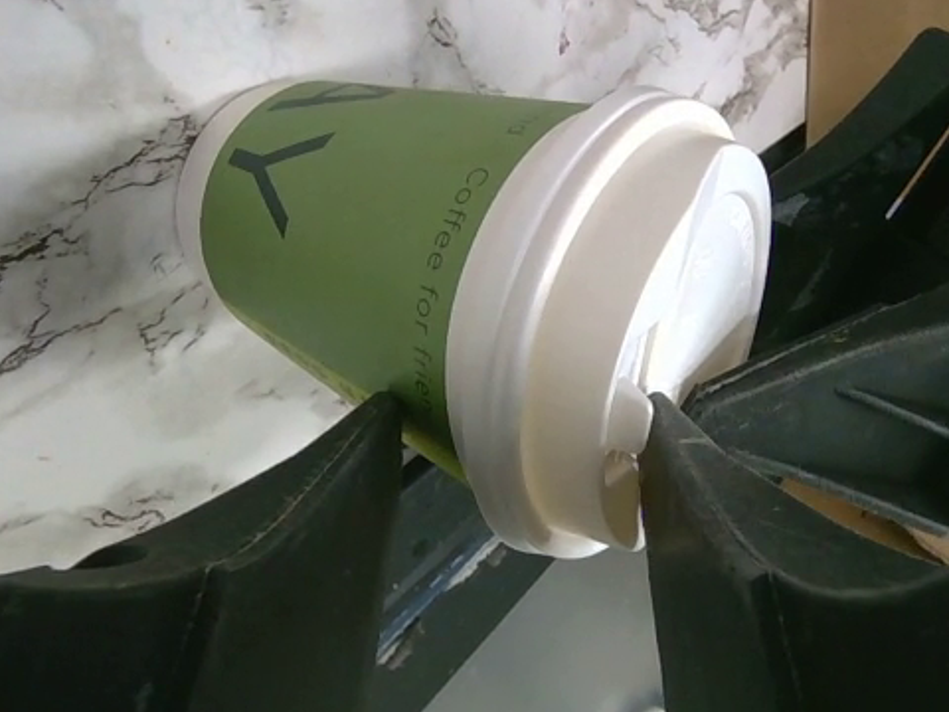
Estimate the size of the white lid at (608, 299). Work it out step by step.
True size: about 8.5 cm
Opposite edges: (489, 521), (710, 110)
Apparent size = sqrt((710 - 489)^2 + (521 - 110)^2) = 467 px
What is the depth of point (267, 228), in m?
0.158
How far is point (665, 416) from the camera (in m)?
0.127
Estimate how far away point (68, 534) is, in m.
0.182
